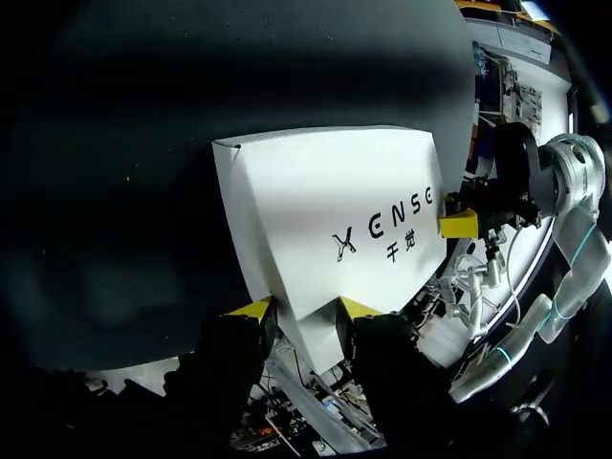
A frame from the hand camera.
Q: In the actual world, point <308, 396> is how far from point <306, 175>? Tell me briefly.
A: Taking depth into account, point <308, 396> and point <306, 175> are 93.9 cm apart.
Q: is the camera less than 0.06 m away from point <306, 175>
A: no
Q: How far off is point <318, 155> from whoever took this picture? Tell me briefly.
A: In camera coordinates, point <318, 155> has a depth of 9.5 cm.
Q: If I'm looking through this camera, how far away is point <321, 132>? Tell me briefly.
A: Point <321, 132> appears at a camera distance of 9.5 cm.
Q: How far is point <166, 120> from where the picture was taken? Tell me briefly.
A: From where the picture was taken, point <166, 120> is about 8.0 cm away.
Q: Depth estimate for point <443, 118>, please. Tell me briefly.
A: Point <443, 118> sits 26.2 cm from the camera.
